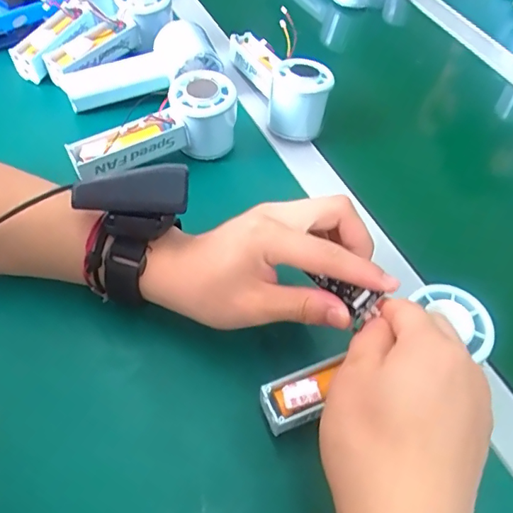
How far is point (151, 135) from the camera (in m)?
0.395
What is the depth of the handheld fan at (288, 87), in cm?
49.6
